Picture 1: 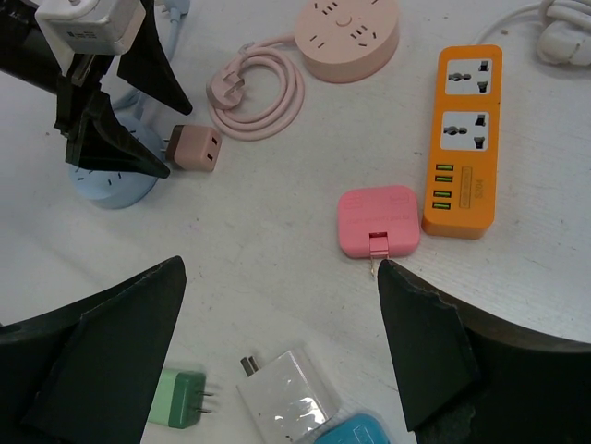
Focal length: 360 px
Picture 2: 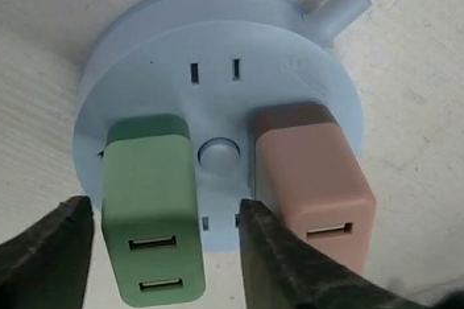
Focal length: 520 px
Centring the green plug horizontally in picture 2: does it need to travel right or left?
right
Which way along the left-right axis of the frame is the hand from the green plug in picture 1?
right
